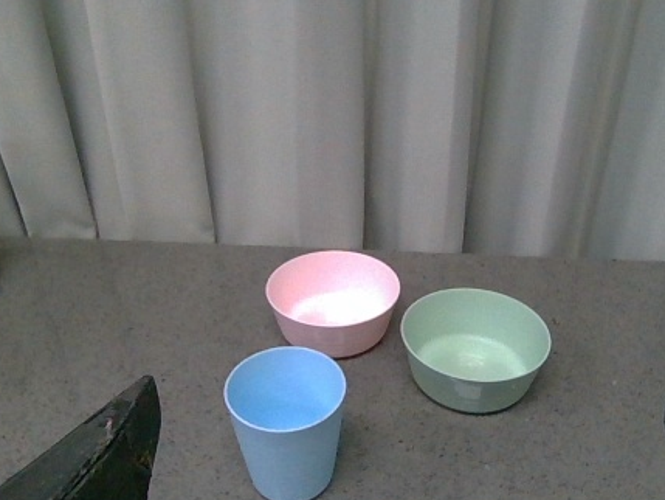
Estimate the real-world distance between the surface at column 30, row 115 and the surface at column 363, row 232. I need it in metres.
It's about 0.361 m.
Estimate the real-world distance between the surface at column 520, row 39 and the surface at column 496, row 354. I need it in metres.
It's about 0.307 m.
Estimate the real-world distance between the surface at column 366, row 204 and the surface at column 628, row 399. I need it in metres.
It's about 0.337 m.
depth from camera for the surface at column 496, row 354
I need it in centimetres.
The surface at column 496, row 354 sits about 51.1 cm away.
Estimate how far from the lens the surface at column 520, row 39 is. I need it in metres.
Around 0.596 m.
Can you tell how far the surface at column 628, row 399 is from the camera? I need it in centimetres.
It's 47.6 cm away.
